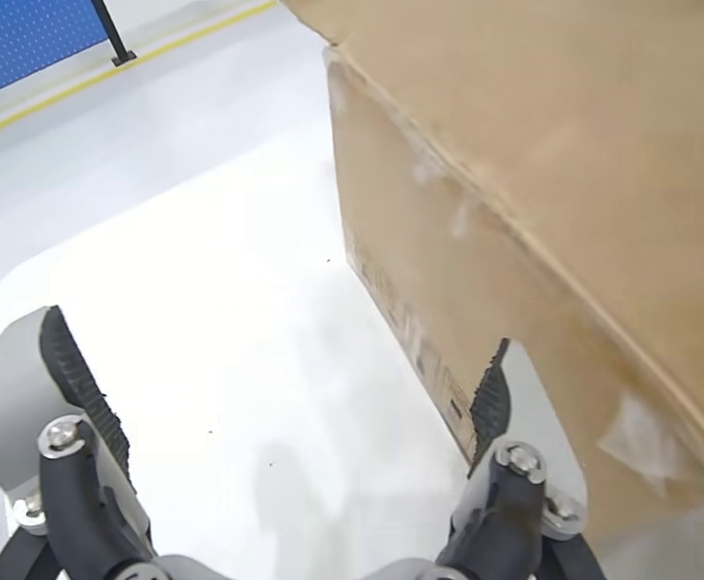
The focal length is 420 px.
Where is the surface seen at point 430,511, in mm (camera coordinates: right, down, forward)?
(44, 123, 229)

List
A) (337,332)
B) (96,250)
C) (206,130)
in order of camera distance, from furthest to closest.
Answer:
1. (206,130)
2. (96,250)
3. (337,332)

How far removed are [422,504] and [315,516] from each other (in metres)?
0.061

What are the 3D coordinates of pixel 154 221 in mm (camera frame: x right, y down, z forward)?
(-194, -69, 393)

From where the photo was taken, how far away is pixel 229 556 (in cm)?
21.3

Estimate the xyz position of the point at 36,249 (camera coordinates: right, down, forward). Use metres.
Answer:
(-1.179, -0.163, 1.405)

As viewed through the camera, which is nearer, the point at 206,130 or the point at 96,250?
the point at 96,250

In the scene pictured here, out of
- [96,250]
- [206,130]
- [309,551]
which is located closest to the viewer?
[309,551]

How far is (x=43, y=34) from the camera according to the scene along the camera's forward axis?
2.040 meters

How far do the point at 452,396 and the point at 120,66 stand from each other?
9.241ft

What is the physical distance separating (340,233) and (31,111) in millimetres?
2627

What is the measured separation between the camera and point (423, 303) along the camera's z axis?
0.229m

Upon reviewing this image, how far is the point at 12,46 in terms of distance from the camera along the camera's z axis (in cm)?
197.8

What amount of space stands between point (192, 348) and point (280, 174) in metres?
0.207

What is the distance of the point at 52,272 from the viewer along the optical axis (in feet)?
1.175

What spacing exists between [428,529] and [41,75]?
2937 mm

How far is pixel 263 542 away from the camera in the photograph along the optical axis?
0.218 metres

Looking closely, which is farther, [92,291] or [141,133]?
[141,133]

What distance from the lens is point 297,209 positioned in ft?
1.275

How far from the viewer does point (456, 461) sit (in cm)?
24.6

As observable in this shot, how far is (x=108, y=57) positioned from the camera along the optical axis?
7.545ft

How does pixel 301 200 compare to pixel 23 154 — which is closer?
pixel 301 200

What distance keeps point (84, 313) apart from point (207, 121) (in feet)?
5.700
